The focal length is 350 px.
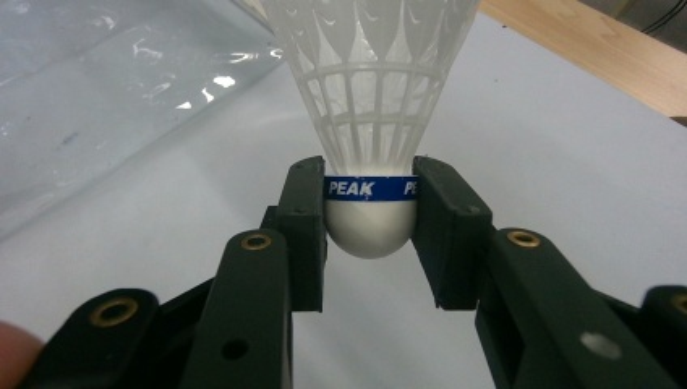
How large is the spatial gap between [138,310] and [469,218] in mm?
66

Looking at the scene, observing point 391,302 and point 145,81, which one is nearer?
point 391,302

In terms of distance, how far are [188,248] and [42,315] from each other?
0.243 ft

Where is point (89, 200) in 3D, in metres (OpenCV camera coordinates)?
(-0.145, 0.003, 0.200)

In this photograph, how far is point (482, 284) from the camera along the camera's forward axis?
3.12 inches

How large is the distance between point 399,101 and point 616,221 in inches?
6.93

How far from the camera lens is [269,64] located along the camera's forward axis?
0.244 m

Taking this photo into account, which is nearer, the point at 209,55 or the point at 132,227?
the point at 132,227

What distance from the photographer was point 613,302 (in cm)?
6.9

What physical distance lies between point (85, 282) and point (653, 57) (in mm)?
422

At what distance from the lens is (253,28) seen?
260 millimetres

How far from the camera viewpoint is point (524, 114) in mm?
226

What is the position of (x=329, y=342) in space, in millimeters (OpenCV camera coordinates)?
(-6, 71, 168)

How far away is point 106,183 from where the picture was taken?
204mm

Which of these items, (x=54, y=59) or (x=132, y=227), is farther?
(x=54, y=59)

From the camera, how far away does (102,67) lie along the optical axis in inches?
9.57

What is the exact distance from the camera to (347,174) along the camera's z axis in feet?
0.330

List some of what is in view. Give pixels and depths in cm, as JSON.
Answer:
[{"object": "white shuttlecock", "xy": [368, 104], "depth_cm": 9.2}]
